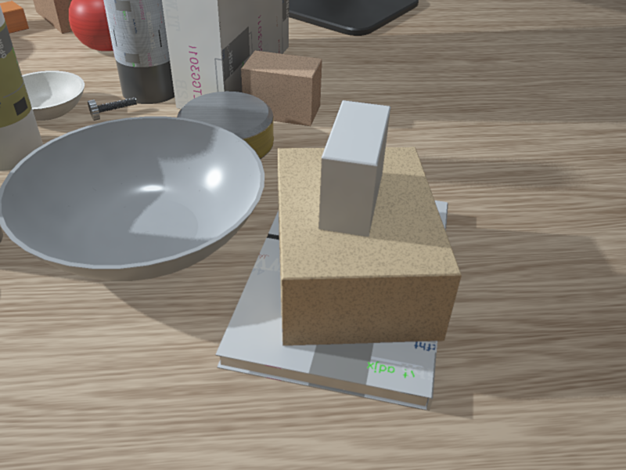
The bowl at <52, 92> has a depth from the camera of 23.7 inches.
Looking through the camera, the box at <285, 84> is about 21.9 inches away.
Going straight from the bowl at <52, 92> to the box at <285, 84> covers 9.5 inches.
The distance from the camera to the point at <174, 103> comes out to 23.9 inches.
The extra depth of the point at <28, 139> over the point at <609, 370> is 5.7 inches.
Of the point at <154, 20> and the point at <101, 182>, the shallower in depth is the point at <101, 182>.
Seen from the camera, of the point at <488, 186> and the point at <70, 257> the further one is the point at <488, 186>.
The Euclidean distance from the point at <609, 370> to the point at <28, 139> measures 18.9 inches.
